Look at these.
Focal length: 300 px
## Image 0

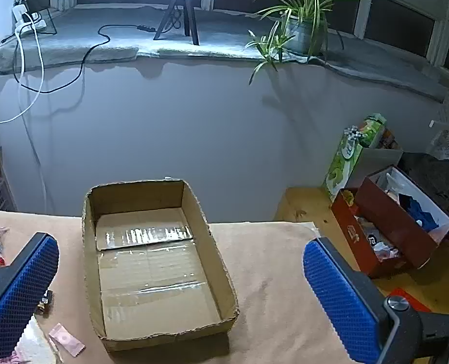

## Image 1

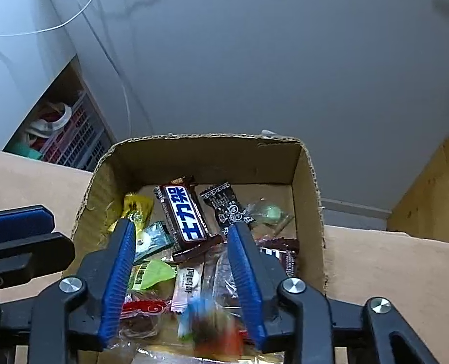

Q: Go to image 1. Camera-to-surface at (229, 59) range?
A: 59.2 cm.
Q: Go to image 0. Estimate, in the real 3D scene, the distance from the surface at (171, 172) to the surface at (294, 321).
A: 63.9 cm.
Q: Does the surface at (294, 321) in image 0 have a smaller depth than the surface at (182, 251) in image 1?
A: No.
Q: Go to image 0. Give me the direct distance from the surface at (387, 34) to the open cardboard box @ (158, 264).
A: 185.1 cm.
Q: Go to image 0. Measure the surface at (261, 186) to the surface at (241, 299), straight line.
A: 63.8 cm.
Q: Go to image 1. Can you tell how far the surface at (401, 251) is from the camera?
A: 23.3 cm.
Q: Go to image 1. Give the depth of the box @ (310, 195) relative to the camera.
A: 21.2 cm.
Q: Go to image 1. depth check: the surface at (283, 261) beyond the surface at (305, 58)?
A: No.
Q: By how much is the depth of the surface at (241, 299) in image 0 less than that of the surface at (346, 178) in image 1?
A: 42.5 cm.
